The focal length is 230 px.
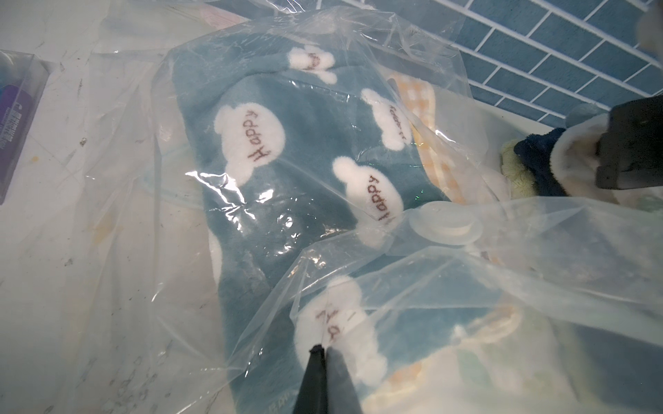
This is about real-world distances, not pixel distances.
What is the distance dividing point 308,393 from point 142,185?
0.215 m

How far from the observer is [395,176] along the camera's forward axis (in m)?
0.206

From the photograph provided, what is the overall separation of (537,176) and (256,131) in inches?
14.34

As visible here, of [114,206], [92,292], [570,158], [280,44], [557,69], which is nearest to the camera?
[92,292]

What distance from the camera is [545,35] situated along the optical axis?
1.178 feet

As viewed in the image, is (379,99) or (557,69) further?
(557,69)

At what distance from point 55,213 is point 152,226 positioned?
0.067 m

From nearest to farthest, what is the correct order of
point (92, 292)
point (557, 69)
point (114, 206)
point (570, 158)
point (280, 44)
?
point (92, 292), point (114, 206), point (280, 44), point (570, 158), point (557, 69)

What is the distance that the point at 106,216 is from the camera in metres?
0.186

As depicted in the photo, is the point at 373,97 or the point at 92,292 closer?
the point at 92,292

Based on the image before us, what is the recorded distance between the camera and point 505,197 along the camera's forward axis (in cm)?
33.6

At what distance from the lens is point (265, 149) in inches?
6.94

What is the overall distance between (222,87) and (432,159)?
0.227 meters

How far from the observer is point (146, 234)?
0.617 ft

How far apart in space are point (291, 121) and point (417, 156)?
125 mm

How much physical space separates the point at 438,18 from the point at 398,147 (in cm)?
26.8

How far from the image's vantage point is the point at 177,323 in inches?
6.73

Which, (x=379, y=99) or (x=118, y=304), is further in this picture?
(x=379, y=99)

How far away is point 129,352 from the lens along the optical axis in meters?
0.158

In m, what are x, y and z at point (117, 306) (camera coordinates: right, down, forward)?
(-0.150, 0.062, 0.166)

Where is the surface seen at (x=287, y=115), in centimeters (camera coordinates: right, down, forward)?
(-3.2, -7.5, 18.8)

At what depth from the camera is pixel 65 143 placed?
200 mm

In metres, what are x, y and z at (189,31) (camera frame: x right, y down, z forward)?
(-0.172, -0.215, 0.291)
